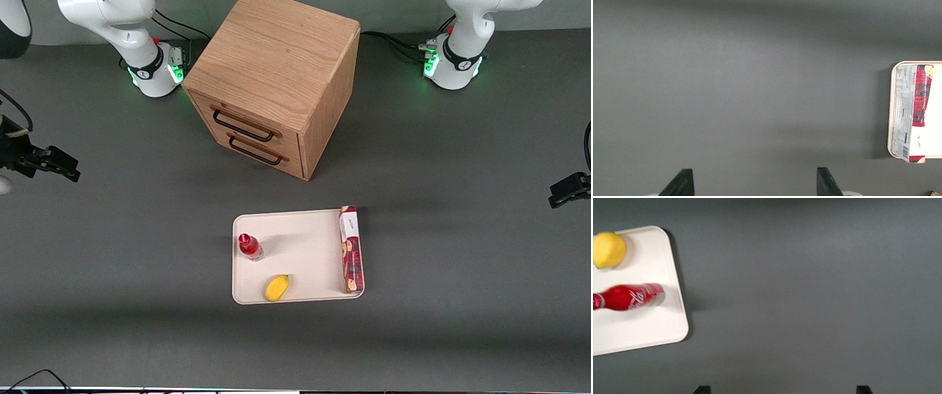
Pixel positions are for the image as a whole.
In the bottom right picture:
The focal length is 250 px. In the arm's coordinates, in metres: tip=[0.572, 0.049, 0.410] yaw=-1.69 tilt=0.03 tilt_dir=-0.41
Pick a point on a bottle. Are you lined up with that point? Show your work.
Bottle: pixel (628, 297)
Going straight down, the gripper lands at: (792, 310)
Error right in the picture ≈ -0.283 m
Error up in the picture ≈ 0.044 m
Picture right, in the arm's axes = (cos(yaw), sin(yaw)) = (cos(-1.69), sin(-1.69)) = (-0.119, -0.993)
Picture up, in the arm's axes = (-sin(yaw), cos(yaw)) = (0.993, -0.119)
Move = error right · picture right + error up · picture up = -0.283 · (-0.119, -0.993) + 0.044 · (0.993, -0.119) = (0.077, 0.276) m
Target = tip + move = (0.572, 0.049) + (0.077, 0.276) = (0.649, 0.325) m
Length of the move = √(0.077² + 0.276²) = 0.287 m
Lined up (within 0.02 m)? 0.287 ≥ 0.02, so no
